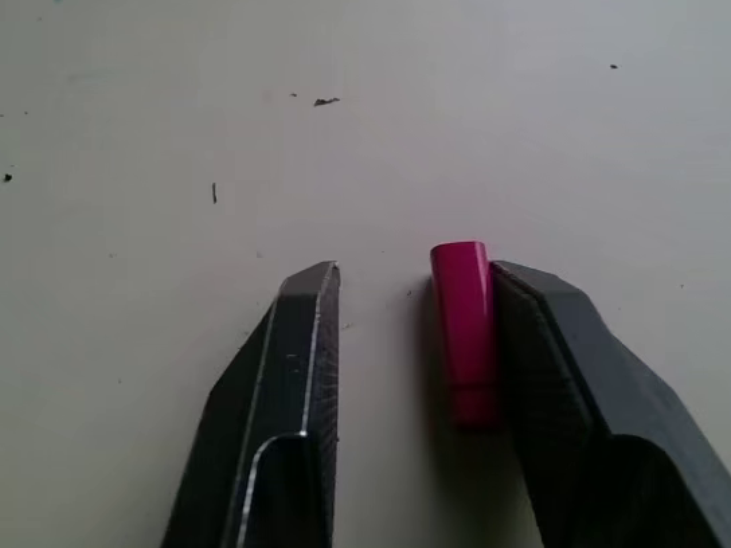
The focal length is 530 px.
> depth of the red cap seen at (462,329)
About 3.4 in
